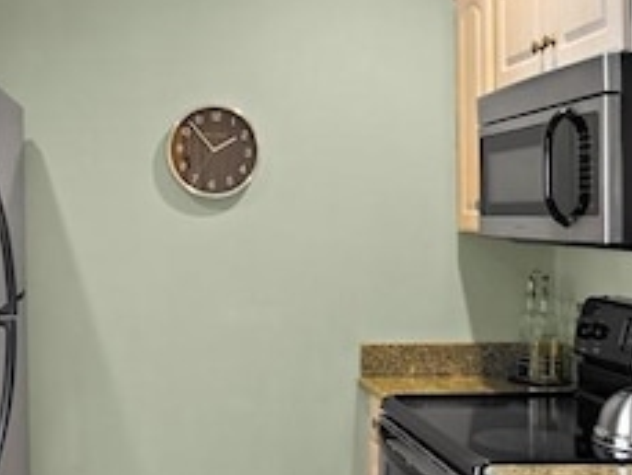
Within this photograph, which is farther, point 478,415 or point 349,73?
point 349,73

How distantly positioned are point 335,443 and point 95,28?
1532 millimetres

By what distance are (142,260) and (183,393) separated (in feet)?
1.46

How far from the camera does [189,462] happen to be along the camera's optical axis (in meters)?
3.04

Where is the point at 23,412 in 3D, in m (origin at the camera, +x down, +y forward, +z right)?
(0.51, 2.66, -0.85)

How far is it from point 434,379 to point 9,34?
5.70ft

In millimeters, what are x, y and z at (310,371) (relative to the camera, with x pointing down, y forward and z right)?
(428, 3109, -32)

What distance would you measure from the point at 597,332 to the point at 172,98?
1.40 meters

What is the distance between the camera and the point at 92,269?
9.67 ft

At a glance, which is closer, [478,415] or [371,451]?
[478,415]

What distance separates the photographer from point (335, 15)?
122 inches

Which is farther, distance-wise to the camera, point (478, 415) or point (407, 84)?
point (407, 84)

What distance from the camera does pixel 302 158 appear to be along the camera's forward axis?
3.09 metres

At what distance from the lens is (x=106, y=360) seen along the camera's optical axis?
2.96 meters

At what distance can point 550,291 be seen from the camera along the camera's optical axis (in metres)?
3.27

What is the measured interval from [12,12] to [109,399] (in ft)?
4.17

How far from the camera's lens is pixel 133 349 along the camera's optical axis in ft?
9.79

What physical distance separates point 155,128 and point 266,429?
40.4 inches

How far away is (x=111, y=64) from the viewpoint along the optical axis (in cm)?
295

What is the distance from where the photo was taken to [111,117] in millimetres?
2952

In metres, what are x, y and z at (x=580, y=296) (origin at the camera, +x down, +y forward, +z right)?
(0.18, 3.09, 0.77)
